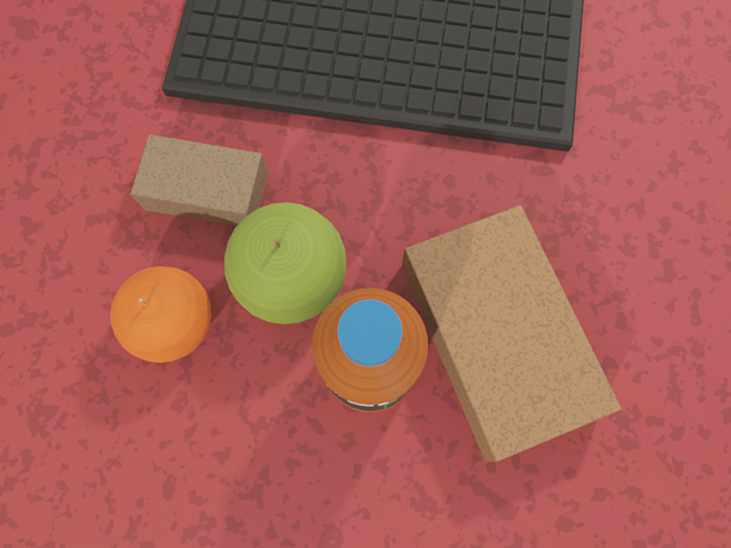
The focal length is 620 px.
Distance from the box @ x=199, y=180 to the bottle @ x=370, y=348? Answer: The Euclidean distance from the bottle @ x=370, y=348 to the box @ x=199, y=180 measures 19.8 centimeters.
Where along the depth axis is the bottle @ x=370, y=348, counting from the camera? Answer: Measured from the camera, the bottle @ x=370, y=348 is 28.7 centimeters away.
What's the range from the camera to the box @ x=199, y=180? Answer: Seen from the camera, the box @ x=199, y=180 lies at a depth of 41.7 centimeters.
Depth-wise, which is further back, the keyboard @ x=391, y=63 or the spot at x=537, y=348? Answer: Between the keyboard @ x=391, y=63 and the spot at x=537, y=348, the more distant from the lens is the keyboard @ x=391, y=63.
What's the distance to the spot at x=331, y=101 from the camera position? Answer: The depth of the spot at x=331, y=101 is 45.0 centimeters.
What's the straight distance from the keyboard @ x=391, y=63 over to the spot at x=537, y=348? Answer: The distance from the keyboard @ x=391, y=63 to the spot at x=537, y=348 is 23.0 centimeters.
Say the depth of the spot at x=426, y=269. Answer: The depth at the spot at x=426, y=269 is 39.0 centimeters.
